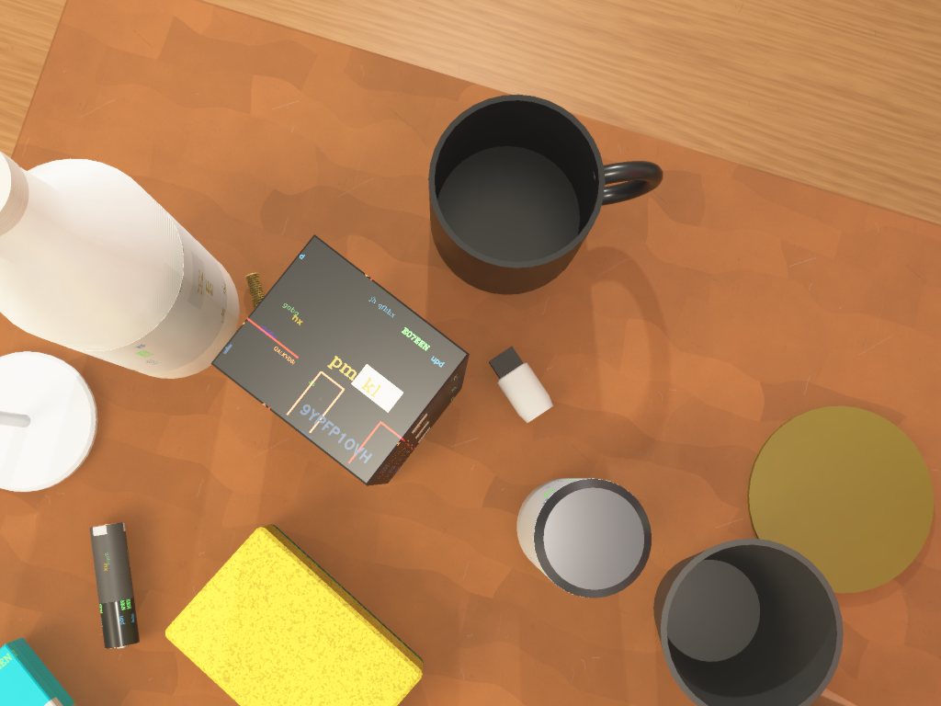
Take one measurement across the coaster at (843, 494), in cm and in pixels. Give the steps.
Physical size ≈ 10.3 cm
Edges: (767, 440), (921, 549)
Size in pixels = √((921 − 767)² + (549 − 440)²) = 189 px
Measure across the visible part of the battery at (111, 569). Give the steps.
Physical size ≈ 6.5 cm
Edges: (106, 524), (122, 647)
Size in pixels = √((122 − 106)² + (647 − 524)²) = 124 px
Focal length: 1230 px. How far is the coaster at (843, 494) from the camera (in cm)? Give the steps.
Depth = focal length × physical size / size in pixels = 1230 × 10.3 / 189 = 67.0 cm
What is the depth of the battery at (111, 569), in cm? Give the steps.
Depth = focal length × physical size / size in pixels = 1230 × 6.5 / 124 = 64.5 cm
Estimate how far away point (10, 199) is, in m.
0.391
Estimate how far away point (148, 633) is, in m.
0.671
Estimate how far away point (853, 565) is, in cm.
67.9
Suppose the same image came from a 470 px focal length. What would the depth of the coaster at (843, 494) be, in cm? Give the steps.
Depth = focal length × physical size / size in pixels = 470 × 10.3 / 189 = 25.6 cm
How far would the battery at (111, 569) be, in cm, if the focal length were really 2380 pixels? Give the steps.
Depth = focal length × physical size / size in pixels = 2380 × 6.5 / 124 = 124.8 cm
